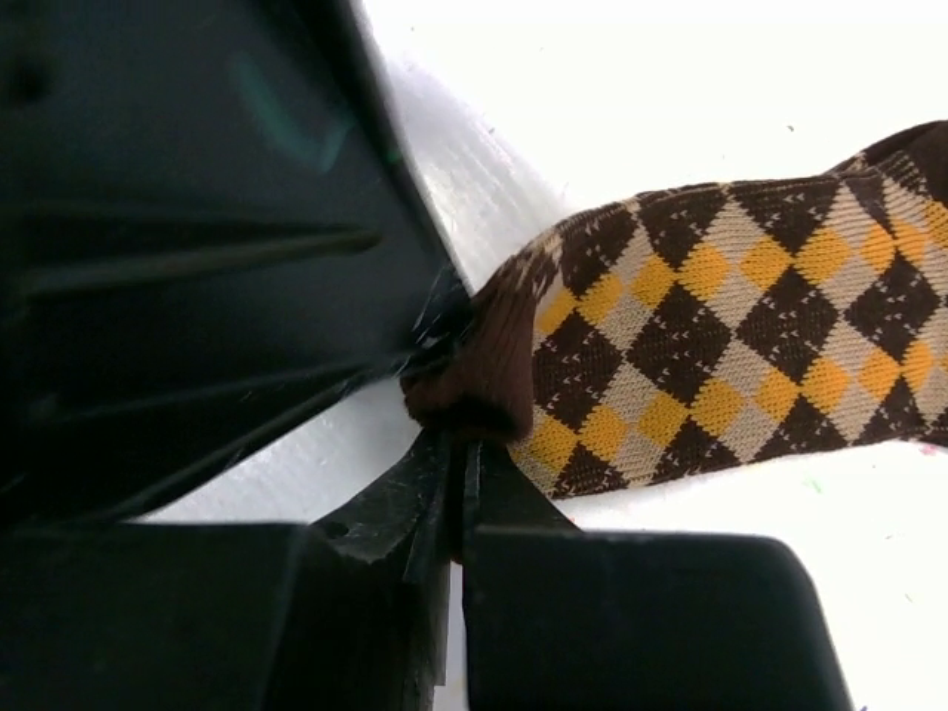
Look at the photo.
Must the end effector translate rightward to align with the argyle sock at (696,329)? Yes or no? yes
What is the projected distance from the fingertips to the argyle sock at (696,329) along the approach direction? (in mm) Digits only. 22
